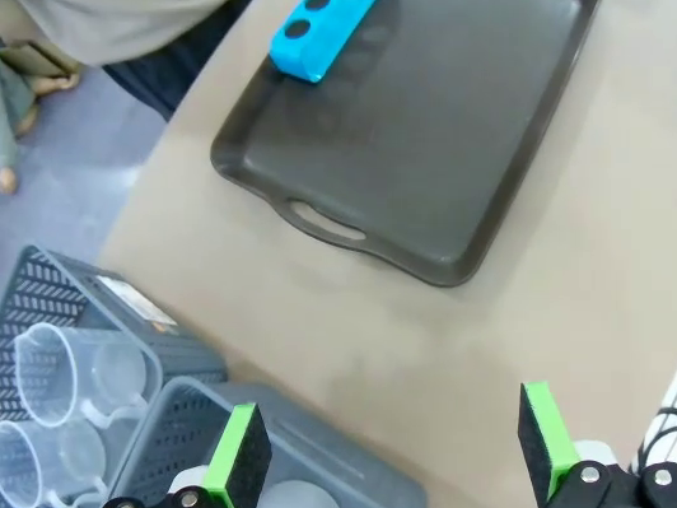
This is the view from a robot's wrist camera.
The spot at pixel (87,455) to the spot at pixel (61,130), how far?
[A] 103.8 cm [B] 56.4 cm [C] 191.1 cm
C
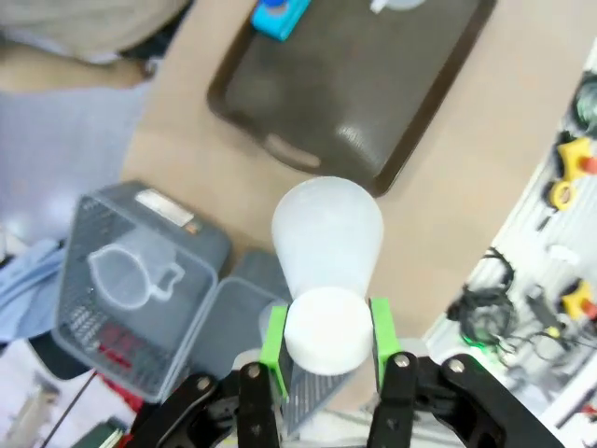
The spot at pixel (155,299) to the spot at pixel (131,219), how far?
[A] 84.9 cm [B] 44.1 cm [C] 22.9 cm
C
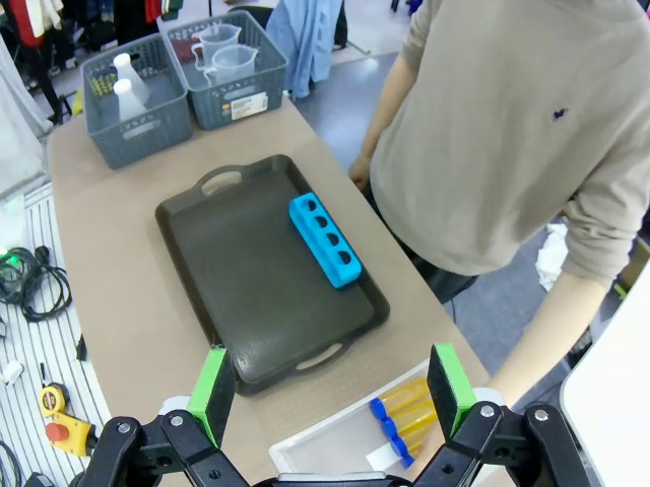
The spot at pixel (135,146) to the spot at pixel (20,353), how far?
[A] 55.7 cm [B] 26.4 cm
A
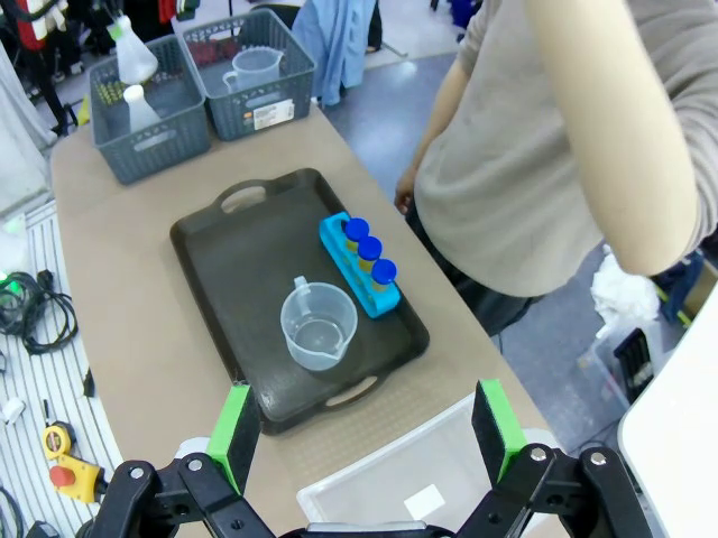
The spot at pixel (587,319) to the spot at pixel (164,294), how far?
[A] 175.8 cm [B] 301.4 cm [C] 886.2 cm [D] 516.8 cm
A
